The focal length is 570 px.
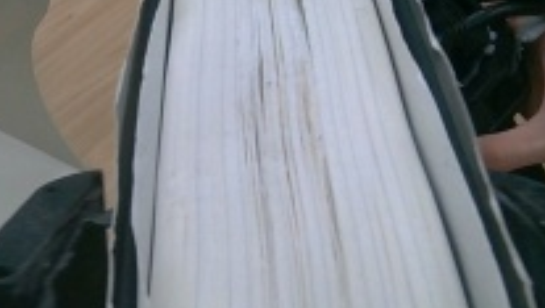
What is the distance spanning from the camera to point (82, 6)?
446mm

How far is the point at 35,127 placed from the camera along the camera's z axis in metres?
0.32

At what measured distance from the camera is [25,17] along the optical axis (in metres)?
0.26

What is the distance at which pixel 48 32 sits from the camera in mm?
418

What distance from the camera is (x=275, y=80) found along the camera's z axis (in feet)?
0.41

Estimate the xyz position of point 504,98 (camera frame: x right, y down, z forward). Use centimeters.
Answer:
(10.6, -2.5, 27.3)

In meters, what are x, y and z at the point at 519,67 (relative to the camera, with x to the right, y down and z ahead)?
(0.113, -0.040, 0.275)

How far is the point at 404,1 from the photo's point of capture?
140mm

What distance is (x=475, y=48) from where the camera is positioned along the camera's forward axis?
0.27 metres

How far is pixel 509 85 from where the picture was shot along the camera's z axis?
274 mm

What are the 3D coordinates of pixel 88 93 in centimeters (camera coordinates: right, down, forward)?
(-12.6, -4.1, 37.9)

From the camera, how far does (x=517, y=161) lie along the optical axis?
27.0cm
